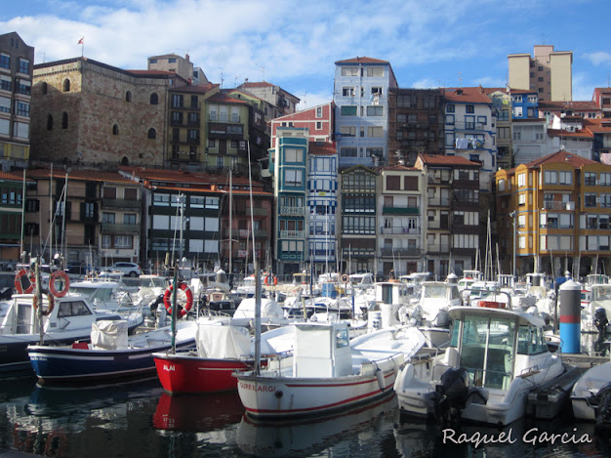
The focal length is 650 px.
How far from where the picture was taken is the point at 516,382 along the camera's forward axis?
56.9ft

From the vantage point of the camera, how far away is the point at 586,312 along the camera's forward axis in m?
37.2

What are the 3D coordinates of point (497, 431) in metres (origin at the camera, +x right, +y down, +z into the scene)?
(5.02, 5.29, 17.00)

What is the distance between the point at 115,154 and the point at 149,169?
6483 mm

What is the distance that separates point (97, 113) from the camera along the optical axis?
77.0 m

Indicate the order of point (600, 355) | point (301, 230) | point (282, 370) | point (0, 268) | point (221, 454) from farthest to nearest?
point (301, 230) → point (0, 268) → point (600, 355) → point (282, 370) → point (221, 454)

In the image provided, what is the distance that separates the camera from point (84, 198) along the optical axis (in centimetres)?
6437

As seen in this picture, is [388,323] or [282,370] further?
[388,323]

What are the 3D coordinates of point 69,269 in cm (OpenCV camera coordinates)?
(-2057, 349, 5654)

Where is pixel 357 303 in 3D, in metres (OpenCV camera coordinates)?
(3.48, 4.95, 43.27)

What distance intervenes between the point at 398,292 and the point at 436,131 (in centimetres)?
4265

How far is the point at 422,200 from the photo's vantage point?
71657 millimetres

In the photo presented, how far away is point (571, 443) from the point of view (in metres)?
16.5

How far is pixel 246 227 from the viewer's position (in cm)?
6879

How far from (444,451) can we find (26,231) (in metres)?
55.9

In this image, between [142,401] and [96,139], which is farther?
[96,139]

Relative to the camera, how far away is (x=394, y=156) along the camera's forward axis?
77.4 metres

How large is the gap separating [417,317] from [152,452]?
744 inches

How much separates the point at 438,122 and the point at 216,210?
96.4 feet

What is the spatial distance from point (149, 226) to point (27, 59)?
2338 cm

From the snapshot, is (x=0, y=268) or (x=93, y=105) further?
(x=93, y=105)

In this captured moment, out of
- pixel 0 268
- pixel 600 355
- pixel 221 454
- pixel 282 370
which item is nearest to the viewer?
pixel 221 454

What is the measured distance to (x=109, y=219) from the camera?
65377 millimetres
